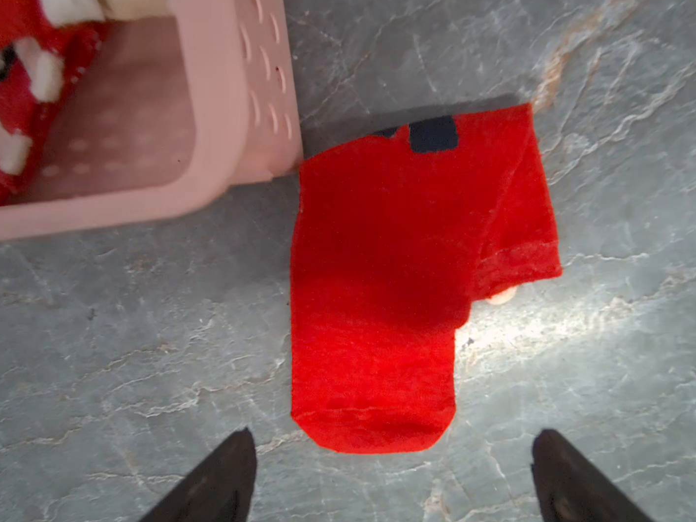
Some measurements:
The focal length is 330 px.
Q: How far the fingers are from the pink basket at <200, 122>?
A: about 8.9 cm
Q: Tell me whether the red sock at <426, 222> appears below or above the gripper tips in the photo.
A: above
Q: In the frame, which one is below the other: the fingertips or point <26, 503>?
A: point <26, 503>
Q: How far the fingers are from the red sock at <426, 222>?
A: about 7.7 cm
